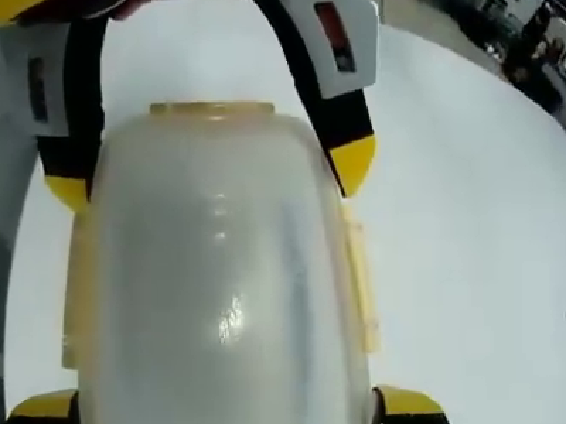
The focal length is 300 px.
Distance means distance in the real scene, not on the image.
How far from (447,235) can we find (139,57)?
341 millimetres

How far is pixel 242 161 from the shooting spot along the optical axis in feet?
0.518

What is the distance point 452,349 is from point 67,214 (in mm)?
303

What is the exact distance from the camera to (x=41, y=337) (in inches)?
5.02

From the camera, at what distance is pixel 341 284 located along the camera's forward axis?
0.139 meters

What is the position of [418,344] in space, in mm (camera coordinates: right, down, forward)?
(102, 89, 185)

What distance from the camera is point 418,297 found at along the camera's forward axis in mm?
202

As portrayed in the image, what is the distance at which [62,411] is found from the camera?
0.193 feet

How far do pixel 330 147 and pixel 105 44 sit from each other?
0.313 meters

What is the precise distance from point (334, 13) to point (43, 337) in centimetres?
21.8

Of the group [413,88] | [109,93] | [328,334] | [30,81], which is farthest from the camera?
[413,88]

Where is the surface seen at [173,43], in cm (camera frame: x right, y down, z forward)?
(-10.9, -19.3, 27.9)

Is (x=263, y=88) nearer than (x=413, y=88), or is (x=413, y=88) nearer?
(x=263, y=88)

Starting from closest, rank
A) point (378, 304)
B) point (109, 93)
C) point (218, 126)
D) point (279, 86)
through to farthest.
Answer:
point (218, 126)
point (378, 304)
point (109, 93)
point (279, 86)

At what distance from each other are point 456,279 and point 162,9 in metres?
0.462

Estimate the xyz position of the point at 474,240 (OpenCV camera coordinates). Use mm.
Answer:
(186, 20, 244)

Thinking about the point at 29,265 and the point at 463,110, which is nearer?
the point at 29,265

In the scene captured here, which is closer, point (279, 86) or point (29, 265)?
point (29, 265)

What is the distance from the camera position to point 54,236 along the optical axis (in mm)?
158

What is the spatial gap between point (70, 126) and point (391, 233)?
0.700 feet

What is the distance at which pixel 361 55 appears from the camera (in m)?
0.087

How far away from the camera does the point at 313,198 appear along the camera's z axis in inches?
6.16

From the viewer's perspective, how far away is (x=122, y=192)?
5.12 inches
